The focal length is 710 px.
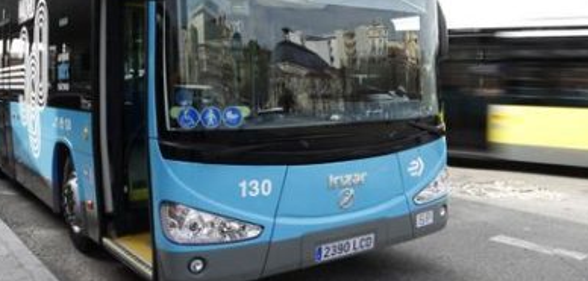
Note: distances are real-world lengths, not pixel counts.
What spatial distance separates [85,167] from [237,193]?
204 centimetres

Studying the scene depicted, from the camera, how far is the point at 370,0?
5109 millimetres

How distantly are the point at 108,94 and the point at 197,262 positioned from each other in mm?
1759

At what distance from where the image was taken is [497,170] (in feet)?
41.2

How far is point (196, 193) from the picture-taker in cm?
448

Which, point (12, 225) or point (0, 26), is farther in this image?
point (0, 26)

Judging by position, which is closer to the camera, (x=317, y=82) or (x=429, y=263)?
(x=317, y=82)

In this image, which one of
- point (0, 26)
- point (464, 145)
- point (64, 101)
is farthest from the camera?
point (464, 145)

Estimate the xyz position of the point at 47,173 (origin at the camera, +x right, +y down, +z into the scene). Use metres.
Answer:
(-2.48, 0.33, 7.64)

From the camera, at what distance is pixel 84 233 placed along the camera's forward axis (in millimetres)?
6499

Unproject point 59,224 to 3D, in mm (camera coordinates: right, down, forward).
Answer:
(-2538, 907, 8227)

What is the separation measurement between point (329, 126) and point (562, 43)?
303 inches

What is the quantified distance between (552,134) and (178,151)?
8.65 meters

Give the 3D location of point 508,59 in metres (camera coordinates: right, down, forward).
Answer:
(3.75, -1.41, 12.00)

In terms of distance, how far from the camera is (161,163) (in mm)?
4500

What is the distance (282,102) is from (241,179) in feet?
1.92

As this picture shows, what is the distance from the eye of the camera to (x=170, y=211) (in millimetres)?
4504

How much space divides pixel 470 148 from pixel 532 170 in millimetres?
1191

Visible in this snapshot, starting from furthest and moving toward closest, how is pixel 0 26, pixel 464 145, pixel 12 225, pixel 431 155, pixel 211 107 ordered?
1. pixel 464 145
2. pixel 0 26
3. pixel 12 225
4. pixel 431 155
5. pixel 211 107

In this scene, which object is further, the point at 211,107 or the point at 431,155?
the point at 431,155

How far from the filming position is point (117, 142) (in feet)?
18.6

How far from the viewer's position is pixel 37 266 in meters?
6.08

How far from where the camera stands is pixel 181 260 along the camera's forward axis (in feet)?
14.7
